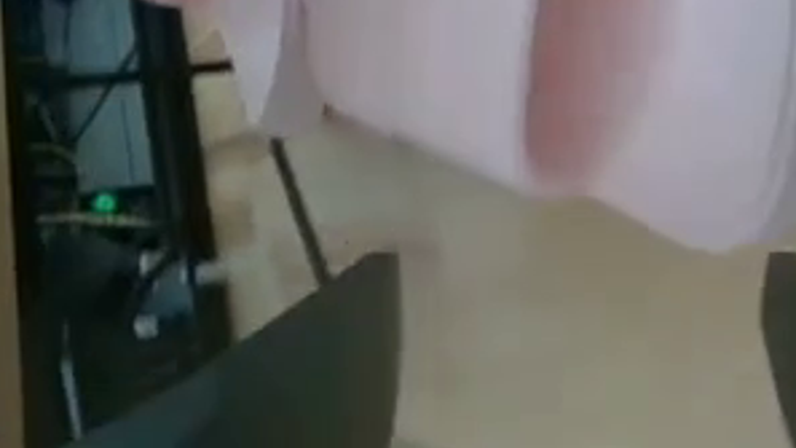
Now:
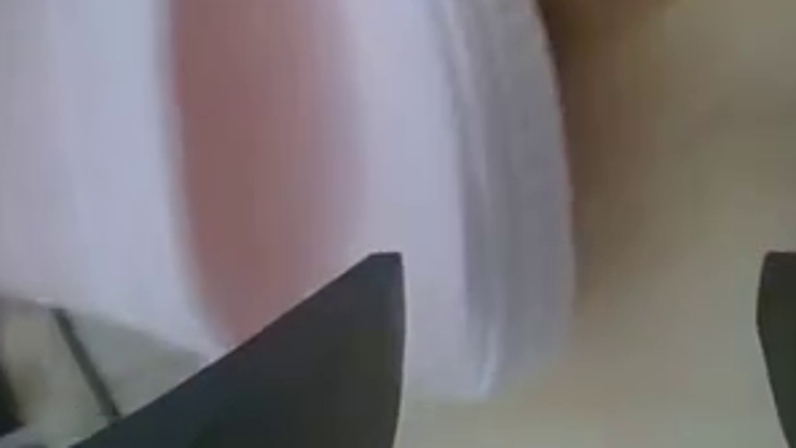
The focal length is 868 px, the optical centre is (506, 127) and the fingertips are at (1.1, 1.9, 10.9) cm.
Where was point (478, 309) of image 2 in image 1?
[769, 174]
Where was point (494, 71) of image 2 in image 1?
out of view
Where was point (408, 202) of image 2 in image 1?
[709, 80]
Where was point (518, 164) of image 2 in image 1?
out of view
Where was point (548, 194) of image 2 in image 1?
out of view
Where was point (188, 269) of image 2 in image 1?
[522, 110]
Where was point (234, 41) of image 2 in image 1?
out of view
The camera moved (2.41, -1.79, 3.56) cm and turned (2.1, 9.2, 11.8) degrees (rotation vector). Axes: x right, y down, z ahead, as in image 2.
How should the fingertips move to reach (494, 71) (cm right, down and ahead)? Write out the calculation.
Match in image 1: out of view, so can't triangulate
Depth ≈ 11.7 cm
Right of the camera = (x − centre x) × depth ÷ focal length = (494 − 506) × 11.7 ÷ 868 = -0.2 cm
Down from the camera = (y − centre y) × depth ÷ focal length = (71 − 127) × 11.7 ÷ 868 = -0.8 cm
From the fingertips = (right, down, depth) − fingertips = (-0.2, -0.8, 11.7) − (1.1, 1.9, 10.9) = (-1.3, -2.7, 0.8) cm
If I closed now, would that point be between the fingertips? no
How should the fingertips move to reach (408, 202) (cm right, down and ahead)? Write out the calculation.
Match in image 1: (709, 80)
Lens distortion: small
Without the rotation = (709, 80) rotated by (-2.1, -9.2, -11.8) degrees = (557, 87)
Shift in x = 557 − 408 = 149 px
Pixels from centre = 557 − 506 = 51 px
Depth = (focal length × move right − pixels from centre × move ahead) ÷ shift = (868 × 2.41 − 51 × 3.56) ÷ 149 = (2091.88 − 181.56) ÷ 149 = 1910.32 ÷ 149 = 12.8 cm
Right of the camera = (x − centre x) × depth ÷ focal length = (408 − 506) × 12.8 ÷ 868 = -1.4 cm
Down from the camera = (y − centre y) × depth ÷ focal length = (202 − 127) × 12.8 ÷ 868 = 1.1 cm
From the fingertips = (right, down, depth) − fingertips = (-1.4, 1.1, 12.8) − (1.1, 1.9, 10.9) = (-2.5, -0.8, 1.9) cm
If I closed now, would that point be between the fingertips? no
